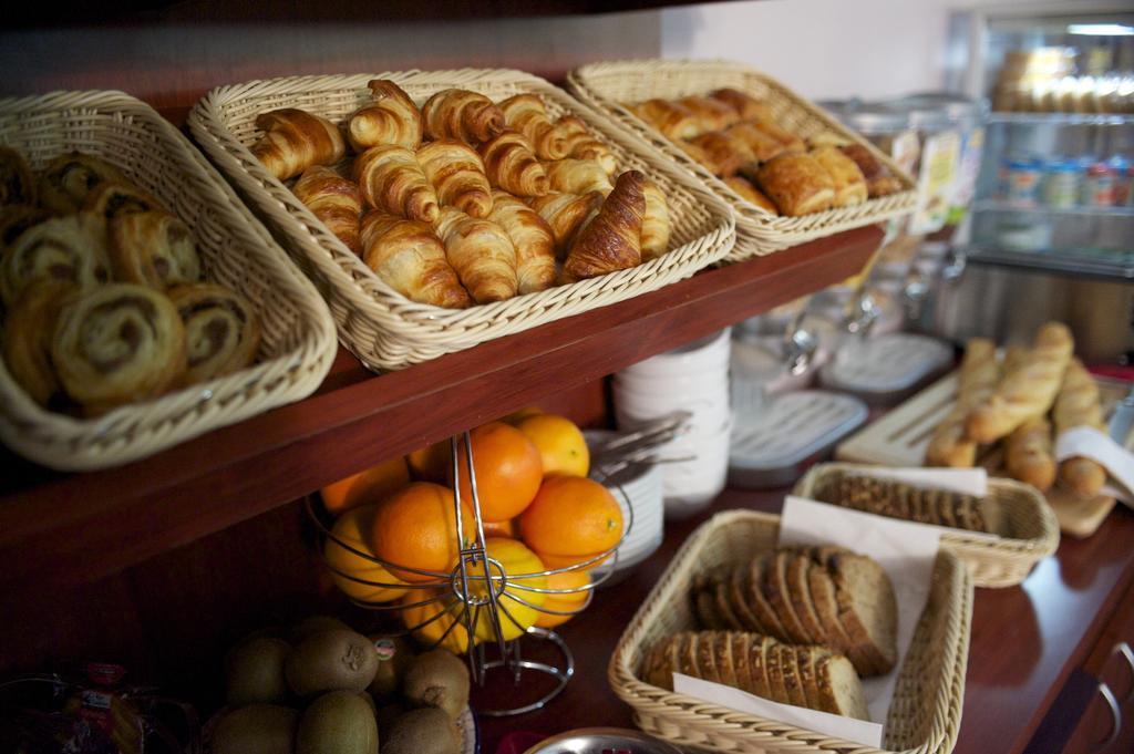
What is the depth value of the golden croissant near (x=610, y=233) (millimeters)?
about 856 mm
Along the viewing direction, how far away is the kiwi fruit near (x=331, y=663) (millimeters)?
about 840 mm
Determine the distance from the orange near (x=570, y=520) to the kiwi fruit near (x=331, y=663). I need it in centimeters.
about 21.8 cm
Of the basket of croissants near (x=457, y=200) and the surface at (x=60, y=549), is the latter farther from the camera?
no
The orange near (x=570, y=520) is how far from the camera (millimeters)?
about 937 mm
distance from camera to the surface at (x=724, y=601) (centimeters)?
about 105.0 cm
